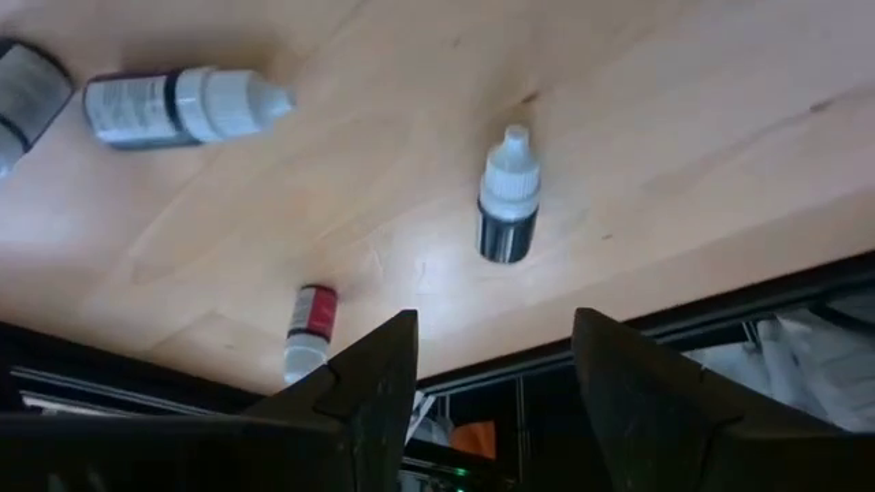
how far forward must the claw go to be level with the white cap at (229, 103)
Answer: 0.007 metres more.
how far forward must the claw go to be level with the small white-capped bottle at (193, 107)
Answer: 0.007 metres more.
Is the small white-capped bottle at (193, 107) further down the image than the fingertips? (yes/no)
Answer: No.
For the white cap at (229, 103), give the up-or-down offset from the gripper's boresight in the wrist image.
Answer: Should be 0.053 metres up.
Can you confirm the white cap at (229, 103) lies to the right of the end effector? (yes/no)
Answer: No.
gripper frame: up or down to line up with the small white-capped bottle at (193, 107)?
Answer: Go up.
